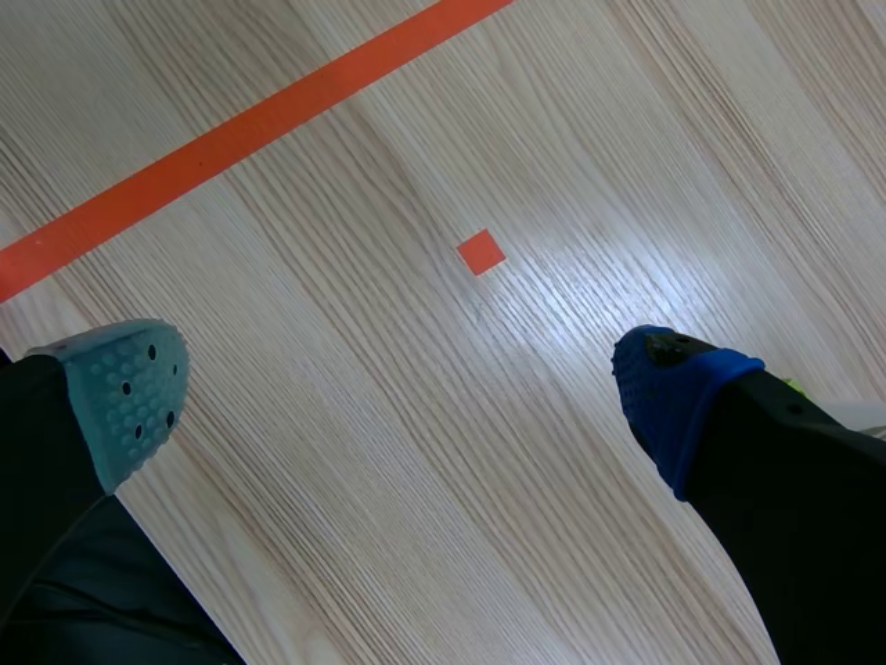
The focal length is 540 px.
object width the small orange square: 0.8 in.
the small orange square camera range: 11.5 in.
